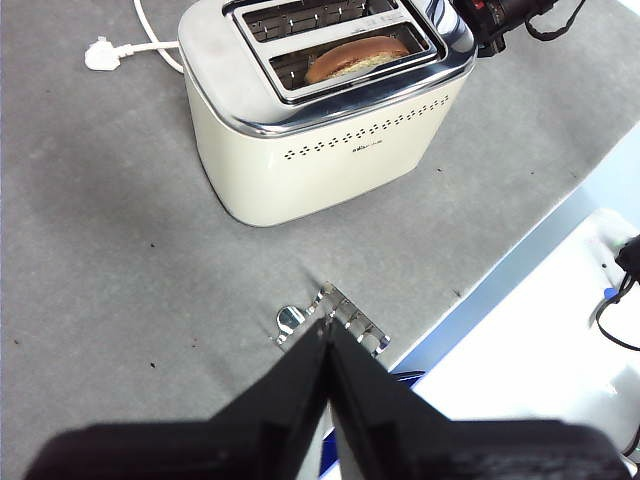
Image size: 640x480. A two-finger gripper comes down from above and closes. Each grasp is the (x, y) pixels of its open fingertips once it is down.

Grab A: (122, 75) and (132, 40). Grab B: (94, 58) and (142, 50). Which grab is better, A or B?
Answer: A

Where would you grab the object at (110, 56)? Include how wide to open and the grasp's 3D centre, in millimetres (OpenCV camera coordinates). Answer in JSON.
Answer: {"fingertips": [[93, 39], [139, 70]], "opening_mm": 73, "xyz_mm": [-257, -226, 555]}

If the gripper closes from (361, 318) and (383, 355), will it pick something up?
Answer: No

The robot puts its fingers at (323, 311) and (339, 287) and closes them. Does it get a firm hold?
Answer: Yes

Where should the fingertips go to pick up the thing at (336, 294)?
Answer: [[341, 328], [362, 307]]

